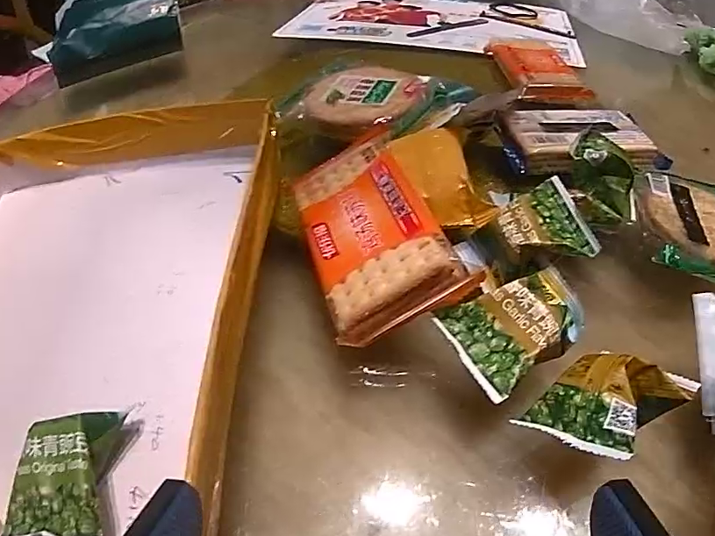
- I'd like to know the width of the orange cracker pack located at [382, 256]. [cm] No need to be exact. Answer in a sentence.
- Side to side, the width of the orange cracker pack located at [382, 256] is about 6 centimeters.
- What depth does the camera see the orange cracker pack located at [382, 256] at? [cm] No need to be exact. Answer in a sentence.
- The z-distance from the camera to the orange cracker pack located at [382, 256] is 23 centimeters.
